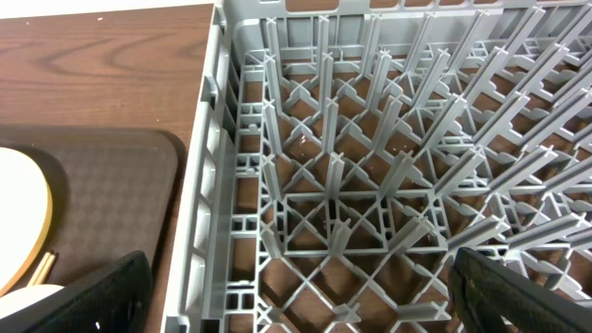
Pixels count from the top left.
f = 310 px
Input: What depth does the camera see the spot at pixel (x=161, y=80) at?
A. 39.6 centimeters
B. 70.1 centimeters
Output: A.
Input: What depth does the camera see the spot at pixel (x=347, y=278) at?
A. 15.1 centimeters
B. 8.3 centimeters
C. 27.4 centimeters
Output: C.
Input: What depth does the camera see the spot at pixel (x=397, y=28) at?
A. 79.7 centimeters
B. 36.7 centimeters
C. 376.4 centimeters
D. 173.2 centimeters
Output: B.
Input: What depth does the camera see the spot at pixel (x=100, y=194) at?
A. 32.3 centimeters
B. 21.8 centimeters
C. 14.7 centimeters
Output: A.
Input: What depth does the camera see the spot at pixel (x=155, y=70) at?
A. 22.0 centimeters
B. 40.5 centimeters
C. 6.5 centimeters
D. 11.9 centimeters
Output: B.
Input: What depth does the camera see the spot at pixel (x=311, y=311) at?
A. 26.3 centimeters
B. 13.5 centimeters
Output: A.
